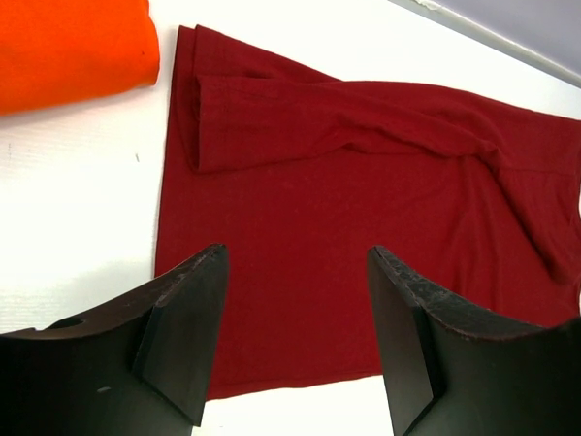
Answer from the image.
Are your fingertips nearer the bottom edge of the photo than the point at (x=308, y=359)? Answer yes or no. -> No.
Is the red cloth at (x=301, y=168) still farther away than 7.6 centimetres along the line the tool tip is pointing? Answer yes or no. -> Yes.
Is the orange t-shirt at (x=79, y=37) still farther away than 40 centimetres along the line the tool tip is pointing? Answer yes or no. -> No.
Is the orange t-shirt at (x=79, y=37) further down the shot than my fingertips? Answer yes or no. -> No.
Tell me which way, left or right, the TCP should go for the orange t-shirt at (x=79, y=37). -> left
